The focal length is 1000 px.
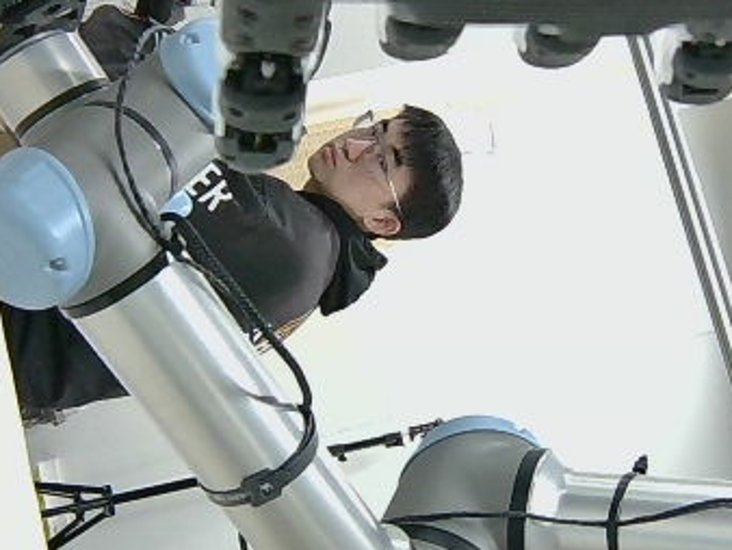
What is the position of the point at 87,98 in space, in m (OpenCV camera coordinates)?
(-0.170, -0.109, 0.636)

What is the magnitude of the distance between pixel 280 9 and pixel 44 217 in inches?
16.60

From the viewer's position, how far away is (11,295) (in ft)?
1.957

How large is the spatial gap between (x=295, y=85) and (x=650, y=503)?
609mm

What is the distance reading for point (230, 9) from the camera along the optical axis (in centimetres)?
18.3

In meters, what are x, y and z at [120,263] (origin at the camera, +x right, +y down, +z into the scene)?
(-0.142, -0.007, 0.599)

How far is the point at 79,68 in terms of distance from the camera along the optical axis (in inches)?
25.82

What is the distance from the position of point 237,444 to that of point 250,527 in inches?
2.45

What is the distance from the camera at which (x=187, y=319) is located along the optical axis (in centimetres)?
61.6

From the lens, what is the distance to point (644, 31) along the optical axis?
14.0cm

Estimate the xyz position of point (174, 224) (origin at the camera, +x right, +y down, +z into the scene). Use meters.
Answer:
(-0.117, -0.031, 0.631)

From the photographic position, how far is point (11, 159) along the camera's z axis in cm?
59.2

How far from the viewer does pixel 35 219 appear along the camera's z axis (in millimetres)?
563

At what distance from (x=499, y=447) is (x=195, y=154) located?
363 millimetres

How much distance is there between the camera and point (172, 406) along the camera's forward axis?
0.623 metres

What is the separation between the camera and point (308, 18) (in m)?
0.182

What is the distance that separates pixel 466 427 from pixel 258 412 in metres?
0.287

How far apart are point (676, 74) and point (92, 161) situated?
45.0 cm
